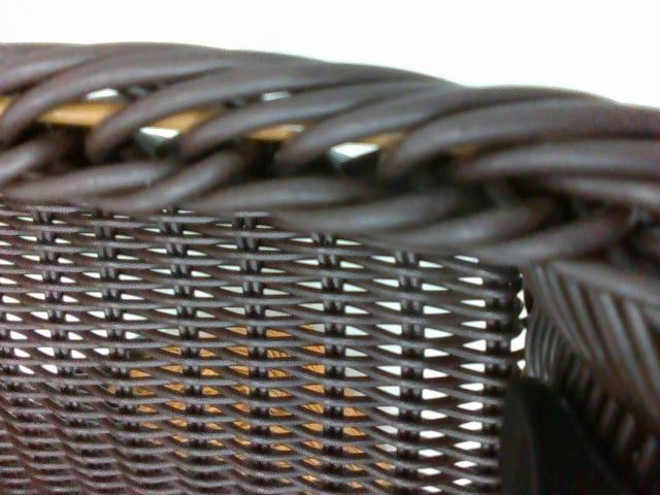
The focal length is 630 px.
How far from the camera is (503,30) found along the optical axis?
31.8 centimetres

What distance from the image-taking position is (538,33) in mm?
309

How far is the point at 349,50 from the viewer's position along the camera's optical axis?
14.60 inches

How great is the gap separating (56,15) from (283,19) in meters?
0.231

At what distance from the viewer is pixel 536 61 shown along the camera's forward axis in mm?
313

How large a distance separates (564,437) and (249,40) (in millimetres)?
363

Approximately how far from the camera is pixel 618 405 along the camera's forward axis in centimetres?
10.6

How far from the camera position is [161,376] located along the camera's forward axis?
0.165 meters

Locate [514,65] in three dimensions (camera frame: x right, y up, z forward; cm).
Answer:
(9.6, 9.5, 31.9)

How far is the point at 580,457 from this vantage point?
3.75 inches

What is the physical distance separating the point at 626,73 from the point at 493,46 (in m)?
0.065

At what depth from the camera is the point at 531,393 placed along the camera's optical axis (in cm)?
11.6

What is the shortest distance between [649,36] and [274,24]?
0.702ft

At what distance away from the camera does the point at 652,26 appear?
28.2 centimetres

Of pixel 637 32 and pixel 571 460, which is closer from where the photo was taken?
pixel 571 460

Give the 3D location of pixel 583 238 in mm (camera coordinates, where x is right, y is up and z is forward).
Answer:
(39, 2, 95)

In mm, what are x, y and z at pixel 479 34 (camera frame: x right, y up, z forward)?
(79, 113, 325)

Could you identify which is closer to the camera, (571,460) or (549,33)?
(571,460)

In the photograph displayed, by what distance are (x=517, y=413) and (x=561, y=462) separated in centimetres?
1.9

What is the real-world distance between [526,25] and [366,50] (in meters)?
0.092
